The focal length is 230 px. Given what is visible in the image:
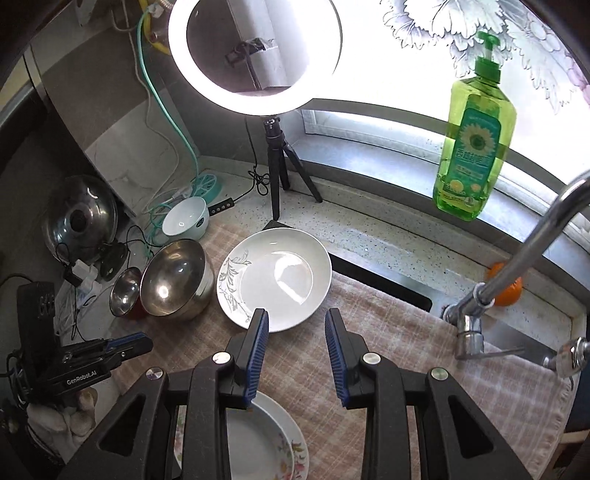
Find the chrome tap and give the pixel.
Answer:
(516,266)

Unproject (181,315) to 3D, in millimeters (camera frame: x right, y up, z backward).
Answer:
(-170, -88, -300)

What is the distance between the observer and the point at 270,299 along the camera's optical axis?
1.141 feet

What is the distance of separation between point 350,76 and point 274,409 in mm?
511

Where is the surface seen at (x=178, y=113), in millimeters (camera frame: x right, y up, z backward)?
(-358, 432, -525)

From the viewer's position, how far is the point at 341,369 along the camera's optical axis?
0.08m

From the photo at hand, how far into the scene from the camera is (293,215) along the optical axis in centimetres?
48.2

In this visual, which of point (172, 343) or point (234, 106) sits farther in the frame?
point (172, 343)

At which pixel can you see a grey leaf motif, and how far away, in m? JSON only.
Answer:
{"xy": [232, 276], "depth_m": 0.372}

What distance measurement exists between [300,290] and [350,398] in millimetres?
281

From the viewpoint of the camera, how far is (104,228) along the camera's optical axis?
22.28 inches

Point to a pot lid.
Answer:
(79, 218)

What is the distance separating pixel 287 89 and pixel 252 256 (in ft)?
0.90

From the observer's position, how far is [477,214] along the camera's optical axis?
0.27 m

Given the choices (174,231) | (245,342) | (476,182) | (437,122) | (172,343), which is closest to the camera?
(245,342)

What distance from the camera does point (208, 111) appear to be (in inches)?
18.26

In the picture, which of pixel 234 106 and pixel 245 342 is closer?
pixel 245 342

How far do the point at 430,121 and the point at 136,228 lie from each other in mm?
811

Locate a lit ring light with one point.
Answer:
[254,55]

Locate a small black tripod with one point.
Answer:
(278,173)

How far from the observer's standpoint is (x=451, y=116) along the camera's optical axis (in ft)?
0.64

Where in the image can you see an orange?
(507,291)

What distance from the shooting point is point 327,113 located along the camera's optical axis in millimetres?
441
